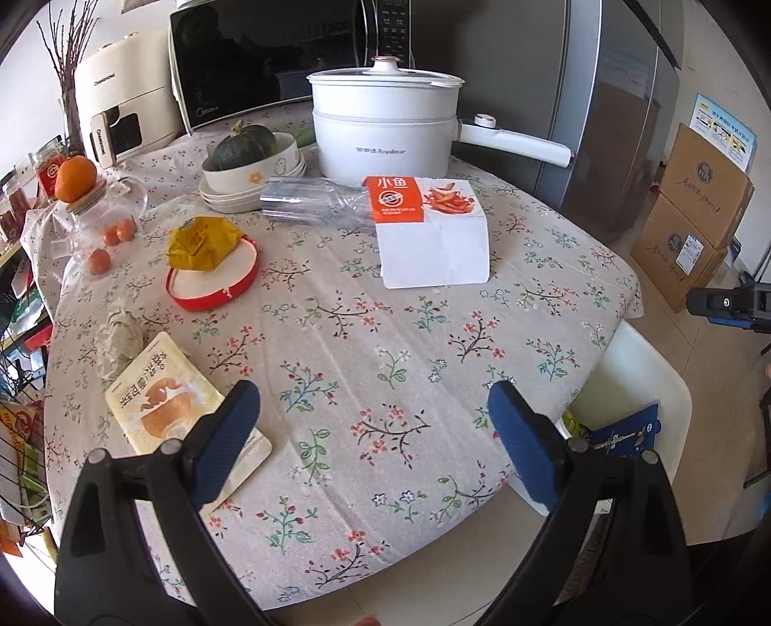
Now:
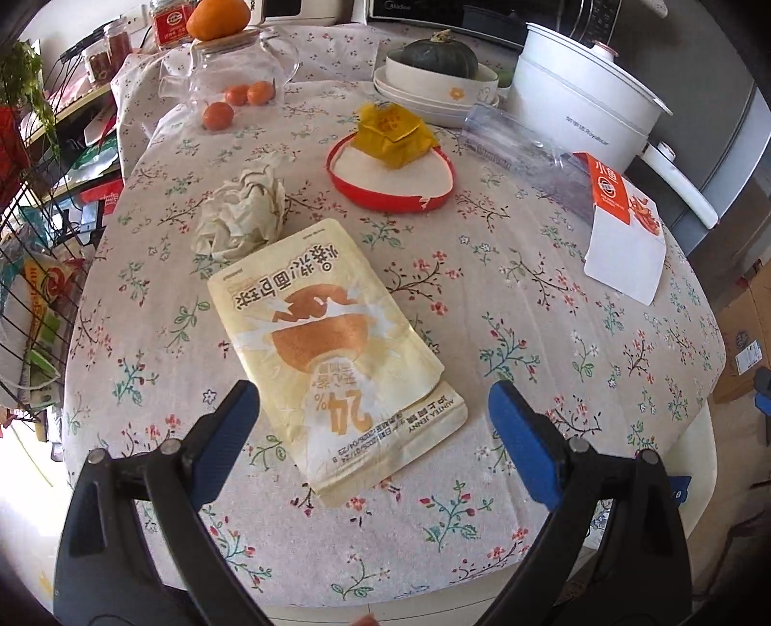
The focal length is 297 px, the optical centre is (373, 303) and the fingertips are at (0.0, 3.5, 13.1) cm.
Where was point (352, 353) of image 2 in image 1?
[185, 419]
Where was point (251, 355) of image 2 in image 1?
[133, 435]
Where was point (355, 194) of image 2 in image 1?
[184, 304]
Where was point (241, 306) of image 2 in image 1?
[123, 406]
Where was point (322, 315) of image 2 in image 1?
[165, 399]
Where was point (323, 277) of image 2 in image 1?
[161, 374]
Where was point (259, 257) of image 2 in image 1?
[128, 372]
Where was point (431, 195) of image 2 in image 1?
[230, 284]
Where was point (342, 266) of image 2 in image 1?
[170, 363]
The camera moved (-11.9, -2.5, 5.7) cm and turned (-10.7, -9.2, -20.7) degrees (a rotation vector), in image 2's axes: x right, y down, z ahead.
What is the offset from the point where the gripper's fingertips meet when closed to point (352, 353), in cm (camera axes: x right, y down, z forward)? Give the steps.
Match in image 1: (185, 419)
Lens distortion: too large to triangulate
Estimated depth ≈ 15.6 cm
Right of the camera = (x - centre x) × depth / focal length = (352 - 373) × 15.6 / 297 = -1.1 cm
Down from the camera = (y - centre y) × depth / focal length = (353 - 303) × 15.6 / 297 = 2.6 cm
Offset = (right, down, depth) - fingertips = (-1.1, 2.6, 15.6) - (0.0, 3.5, 13.1) = (-1.1, -0.9, 2.5) cm
Between the fingers? no
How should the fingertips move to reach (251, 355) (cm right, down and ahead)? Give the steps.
Match in image 1: (133, 435)
Lens distortion: too large to triangulate
Estimated depth ≈ 14.8 cm
Right of the camera ≈ -6.5 cm
Down from the camera ≈ 2.8 cm
Offset = (right, down, depth) - fingertips = (-6.5, 2.8, 14.8) - (0.0, 3.5, 13.1) = (-6.5, -0.7, 1.7) cm
Between the fingers? no
